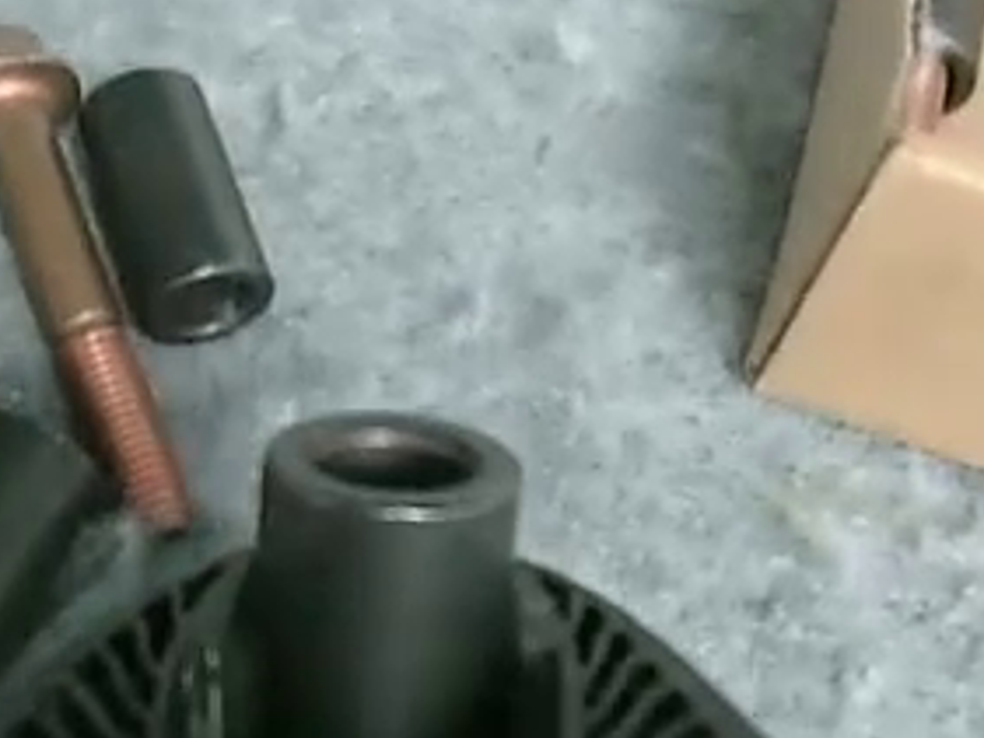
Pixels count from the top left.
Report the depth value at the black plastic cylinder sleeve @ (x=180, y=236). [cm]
20.2cm

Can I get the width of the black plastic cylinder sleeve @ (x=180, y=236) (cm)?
1.9cm

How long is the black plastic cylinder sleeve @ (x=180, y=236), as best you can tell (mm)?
38mm

